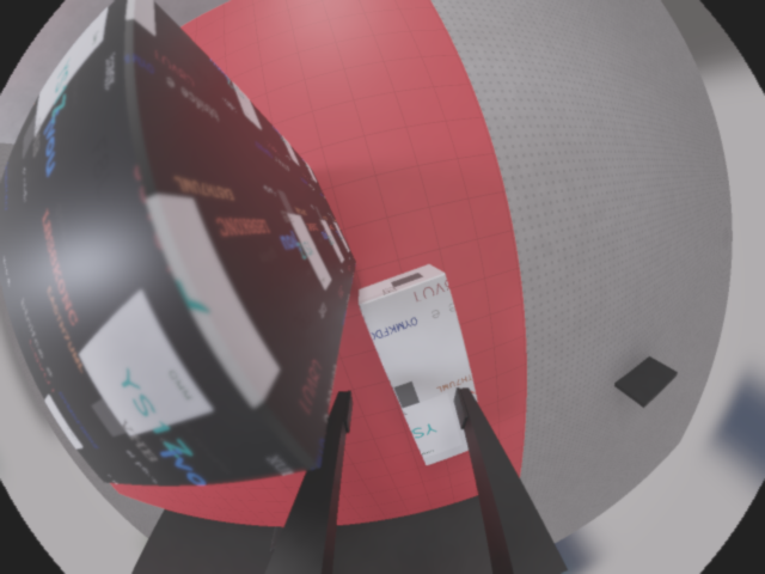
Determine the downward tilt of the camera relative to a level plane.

77°

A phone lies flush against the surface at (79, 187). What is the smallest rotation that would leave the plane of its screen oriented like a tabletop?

0°

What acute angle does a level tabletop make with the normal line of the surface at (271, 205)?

0°

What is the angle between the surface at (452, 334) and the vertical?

90°

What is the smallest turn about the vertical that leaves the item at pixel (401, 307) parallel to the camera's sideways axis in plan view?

70°

